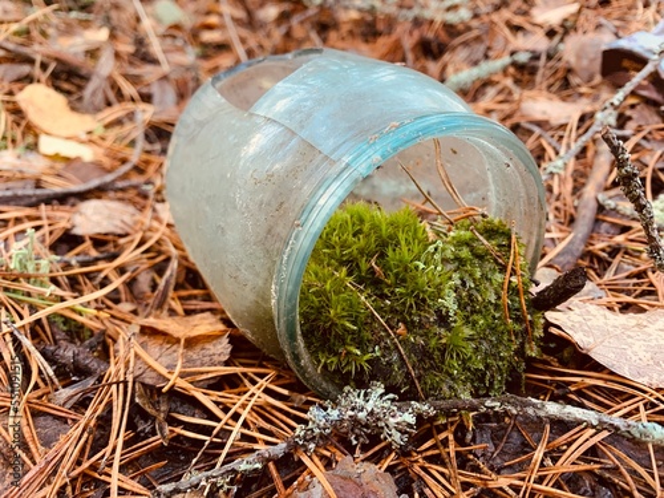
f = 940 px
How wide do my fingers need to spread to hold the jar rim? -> 7.8 cm
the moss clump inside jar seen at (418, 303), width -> 7.1 cm
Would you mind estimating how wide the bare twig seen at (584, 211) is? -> 0.7 cm
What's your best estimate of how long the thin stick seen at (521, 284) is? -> 3.8 cm
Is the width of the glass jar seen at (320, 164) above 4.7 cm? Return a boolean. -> true
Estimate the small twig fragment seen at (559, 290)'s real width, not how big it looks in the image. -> 0.6 cm
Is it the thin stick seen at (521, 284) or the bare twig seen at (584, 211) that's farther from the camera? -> the bare twig
